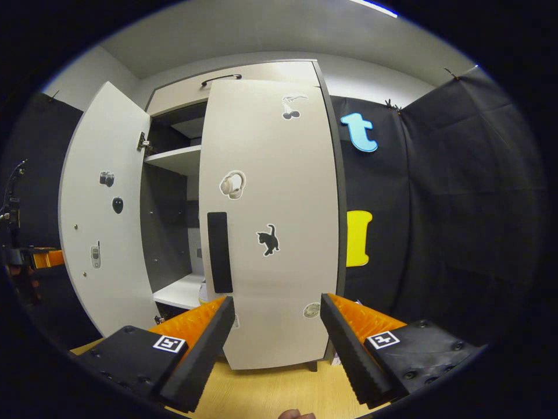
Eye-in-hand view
In this image, the spot at x=409, y=163 is behind the black handle at pixel x=219, y=252 by roughly 56.0 cm.
The range offset of the spot at x=421, y=244 beyond the spot at x=131, y=128 is 45.3 cm.
The range from the camera to the spot at x=328, y=267 is 34.5 cm.
From where the picture was taken, the spot at x=269, y=207 is about 34.4 cm away.
The spot at x=136, y=188 is at a depth of 37.1 cm.
The distance between the lens and the spot at x=276, y=249 is 34.2 cm.
The spot at x=421, y=244 and the black handle at pixel x=219, y=252 sit about 100.1 cm from each other.
